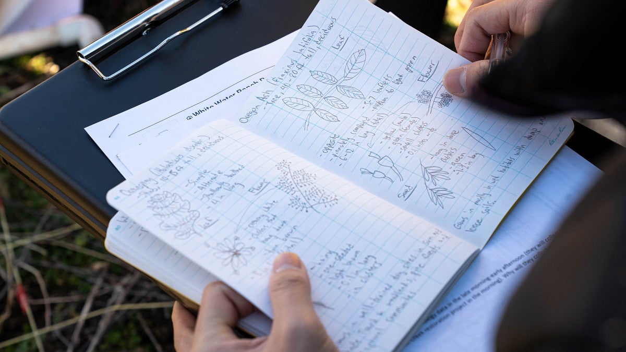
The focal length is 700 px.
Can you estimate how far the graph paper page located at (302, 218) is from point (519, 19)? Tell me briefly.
approx 13.3 cm

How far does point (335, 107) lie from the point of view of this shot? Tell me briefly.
Roughly 31.1 cm from the viewpoint.

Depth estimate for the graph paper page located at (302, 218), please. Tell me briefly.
Estimated at 27.3 cm.

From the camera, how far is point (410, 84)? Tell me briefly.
Maybe 31.2 cm.

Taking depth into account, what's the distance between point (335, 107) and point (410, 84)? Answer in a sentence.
They're about 3.5 cm apart.

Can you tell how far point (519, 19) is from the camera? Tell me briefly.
30.9 cm.

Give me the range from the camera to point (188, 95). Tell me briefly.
Looks like 32.2 cm.

